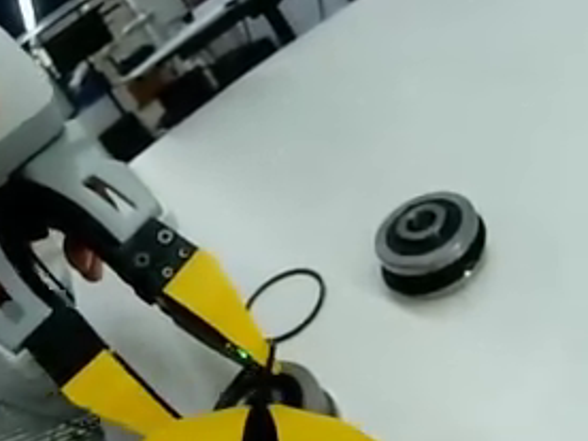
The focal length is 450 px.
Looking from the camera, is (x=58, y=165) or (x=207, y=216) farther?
(x=207, y=216)

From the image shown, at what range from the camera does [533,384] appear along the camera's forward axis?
11.6 cm

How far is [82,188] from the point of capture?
0.508ft

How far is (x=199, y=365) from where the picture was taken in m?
0.20

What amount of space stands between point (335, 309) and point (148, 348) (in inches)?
4.33

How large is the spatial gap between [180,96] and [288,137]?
3169mm

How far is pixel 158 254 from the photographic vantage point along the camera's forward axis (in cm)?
14.6

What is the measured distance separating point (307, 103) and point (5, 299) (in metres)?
0.33

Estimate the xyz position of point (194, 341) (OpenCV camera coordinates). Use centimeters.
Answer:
(-4.8, 6.1, 21.6)

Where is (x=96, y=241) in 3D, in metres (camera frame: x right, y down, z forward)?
(-0.070, 0.009, 0.150)

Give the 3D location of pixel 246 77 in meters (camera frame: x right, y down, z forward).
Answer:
(-0.070, -0.213, 0.649)

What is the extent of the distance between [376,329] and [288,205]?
126mm

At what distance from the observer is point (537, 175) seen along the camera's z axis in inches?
7.15

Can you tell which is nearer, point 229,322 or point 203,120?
point 229,322

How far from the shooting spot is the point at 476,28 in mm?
349

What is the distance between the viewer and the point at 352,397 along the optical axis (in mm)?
148

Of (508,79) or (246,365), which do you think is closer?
(246,365)

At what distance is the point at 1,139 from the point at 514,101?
0.847 ft

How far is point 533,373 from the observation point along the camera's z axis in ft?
0.39

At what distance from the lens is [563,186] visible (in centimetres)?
16.9

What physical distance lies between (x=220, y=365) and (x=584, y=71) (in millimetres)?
258

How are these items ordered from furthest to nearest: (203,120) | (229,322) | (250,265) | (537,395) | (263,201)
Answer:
(203,120) > (263,201) > (250,265) > (229,322) > (537,395)

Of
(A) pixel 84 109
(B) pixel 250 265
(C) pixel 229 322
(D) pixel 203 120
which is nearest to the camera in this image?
(C) pixel 229 322
